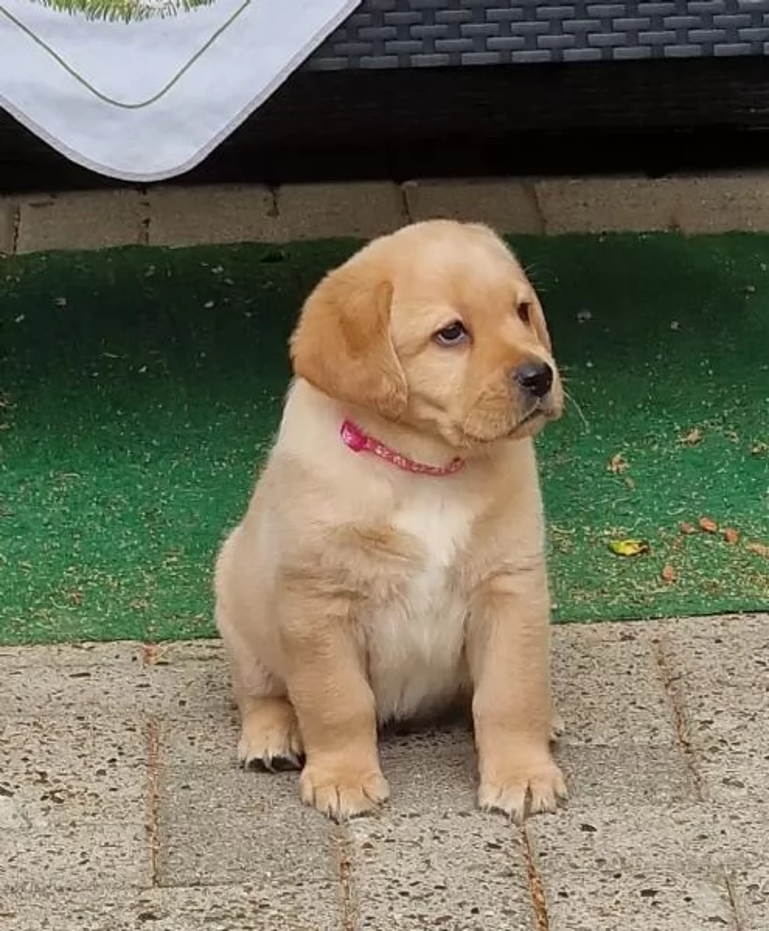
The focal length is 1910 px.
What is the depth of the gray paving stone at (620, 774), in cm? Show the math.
Edge pixels: (564, 773), (692, 778)
Actual size ~ 17.6 cm
Apparent size = sqrt((692 - 564)**2 + (778 - 773)**2) = 128 px
Distance = focal length * actual size / apparent size = 1910 * 17.6 / 128 = 262.6 cm
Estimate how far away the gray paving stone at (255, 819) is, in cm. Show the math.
Edge pixels: (157, 827), (332, 827)
Actual size ~ 23.0 cm
Apparent size = 332 - 157 = 175 px
Distance = focal length * actual size / apparent size = 1910 * 23.0 / 175 = 251.0 cm
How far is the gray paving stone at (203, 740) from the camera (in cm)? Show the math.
Edge pixels: (159, 742), (236, 742)
Actual size ~ 11.1 cm
Apparent size = 236 - 159 = 77 px
Distance = focal length * actual size / apparent size = 1910 * 11.1 / 77 = 275.3 cm
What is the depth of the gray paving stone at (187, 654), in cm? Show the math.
Edge pixels: (142, 655), (222, 650)
Actual size ~ 12.7 cm
Apparent size = sqrt((222 - 142)**2 + (655 - 650)**2) = 80 px
Distance = focal length * actual size / apparent size = 1910 * 12.7 / 80 = 303.2 cm
